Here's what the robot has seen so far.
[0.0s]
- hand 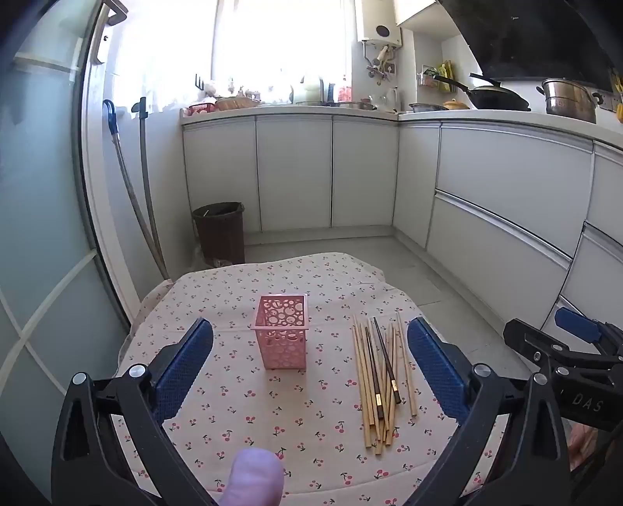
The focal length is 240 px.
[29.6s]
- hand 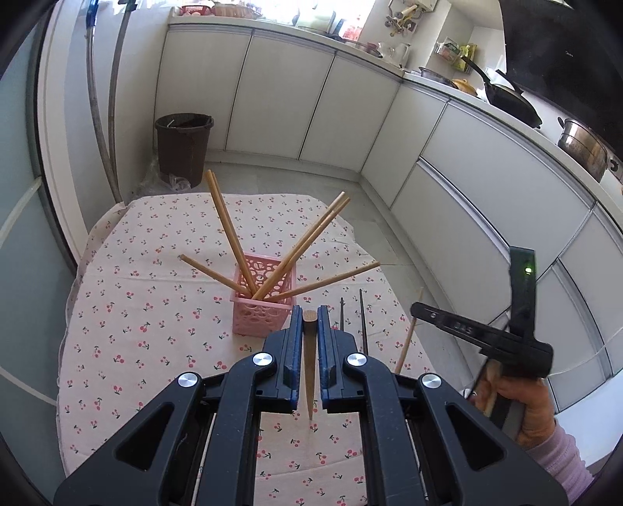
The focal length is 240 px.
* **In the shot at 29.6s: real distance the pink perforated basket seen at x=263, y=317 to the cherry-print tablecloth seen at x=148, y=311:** 7.4 inches.
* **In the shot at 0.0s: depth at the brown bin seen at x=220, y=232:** 40.0 inches.
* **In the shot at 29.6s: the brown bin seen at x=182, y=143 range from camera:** 29.8 inches.
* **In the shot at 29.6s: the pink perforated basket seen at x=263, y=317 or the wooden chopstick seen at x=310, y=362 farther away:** The pink perforated basket.
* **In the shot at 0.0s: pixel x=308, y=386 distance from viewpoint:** 12.6 inches.
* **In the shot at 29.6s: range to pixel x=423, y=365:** 14.6 inches.
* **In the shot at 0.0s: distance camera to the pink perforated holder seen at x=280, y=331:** 12.0 inches.
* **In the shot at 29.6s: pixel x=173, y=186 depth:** 31.9 inches.
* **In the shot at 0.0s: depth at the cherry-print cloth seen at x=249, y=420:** 10.3 inches.
